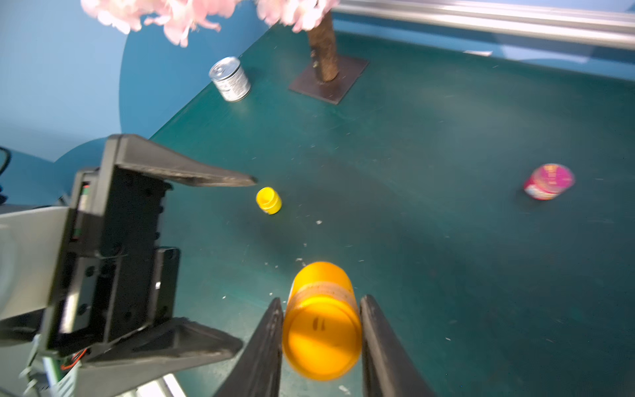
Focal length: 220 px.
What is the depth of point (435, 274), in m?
0.29
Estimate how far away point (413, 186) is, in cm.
35.7
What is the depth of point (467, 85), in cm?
44.0
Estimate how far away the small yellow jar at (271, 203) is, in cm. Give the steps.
True size: about 4.4 cm
Edge pixels: (259, 191), (279, 210)
Size in pixels = sqrt((279 - 259)^2 + (210 - 191)^2) = 28 px
Distance = focal length * true size / size in pixels = 220 * 4.4 / 28 = 34.6 cm
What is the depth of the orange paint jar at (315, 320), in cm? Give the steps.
True size: about 2.8 cm
Edge pixels: (284, 320), (360, 322)
Size in pixels = sqrt((360 - 284)^2 + (322 - 320)^2) = 76 px
Distance = focal length * true size / size in pixels = 220 * 2.8 / 76 = 8.1 cm
